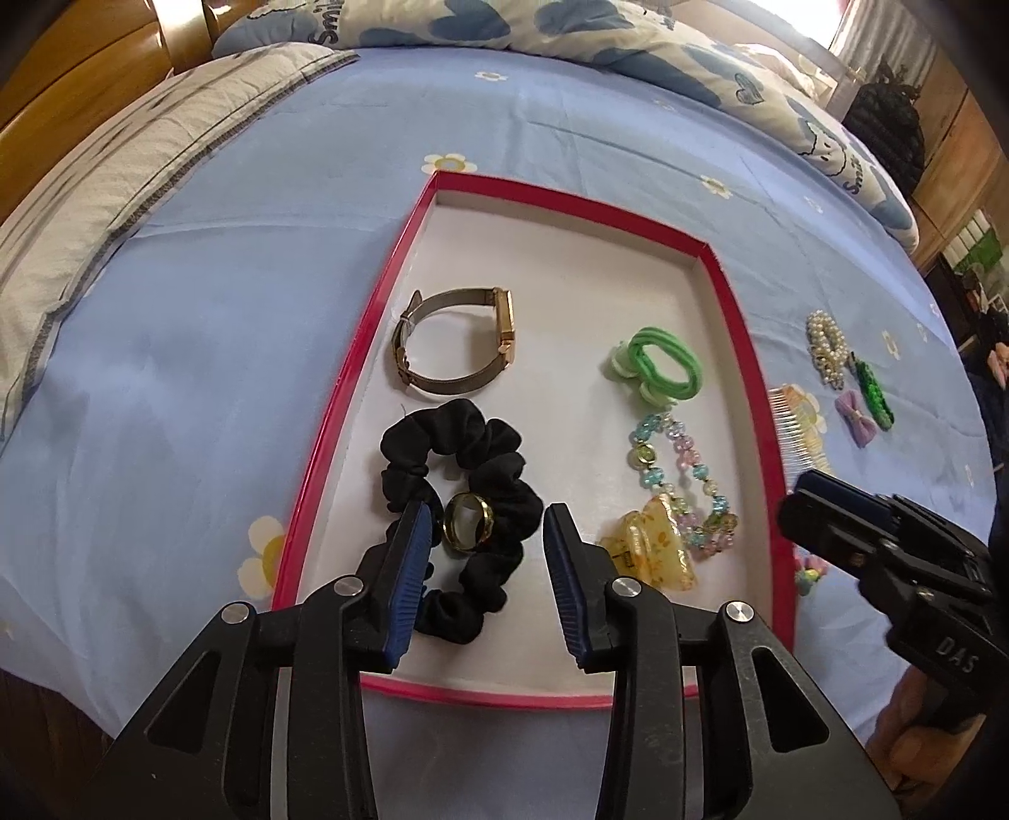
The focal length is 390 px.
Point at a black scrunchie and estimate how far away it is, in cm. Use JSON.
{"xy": [485, 448], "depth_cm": 15.0}
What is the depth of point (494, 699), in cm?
10.0
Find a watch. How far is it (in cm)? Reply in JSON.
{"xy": [499, 297], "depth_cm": 18.1}
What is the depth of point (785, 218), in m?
0.358
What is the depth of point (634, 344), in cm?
18.9
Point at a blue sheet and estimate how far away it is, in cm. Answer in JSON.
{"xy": [166, 431], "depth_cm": 14.6}
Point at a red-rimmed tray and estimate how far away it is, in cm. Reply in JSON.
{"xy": [590, 272], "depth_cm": 23.6}
